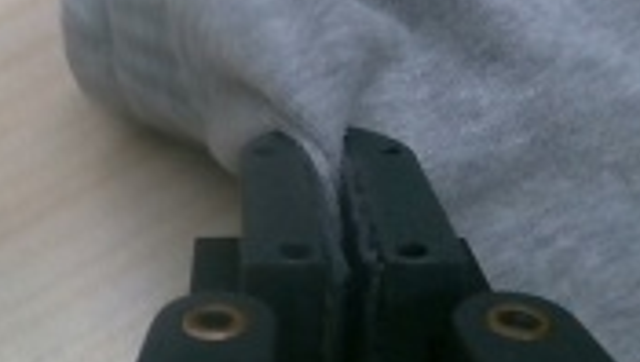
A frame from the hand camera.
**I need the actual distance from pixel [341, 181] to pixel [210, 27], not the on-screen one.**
0.026 m

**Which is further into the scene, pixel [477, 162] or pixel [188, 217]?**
pixel [188, 217]

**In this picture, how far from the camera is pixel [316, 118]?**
0.097 m

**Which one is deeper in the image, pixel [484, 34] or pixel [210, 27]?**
pixel [484, 34]

